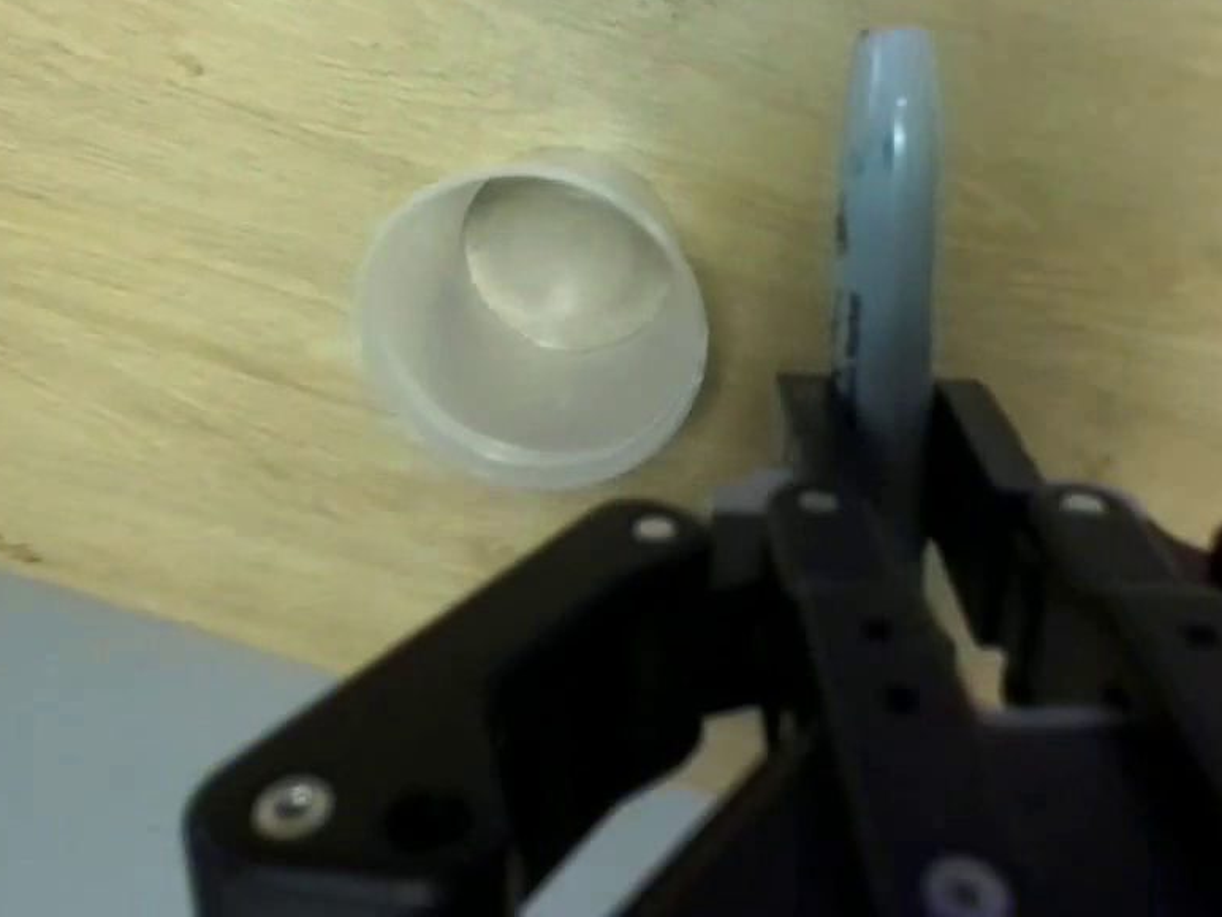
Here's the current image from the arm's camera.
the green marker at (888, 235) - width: 1.3cm
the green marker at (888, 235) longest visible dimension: 5.9cm
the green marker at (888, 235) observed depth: 15.4cm
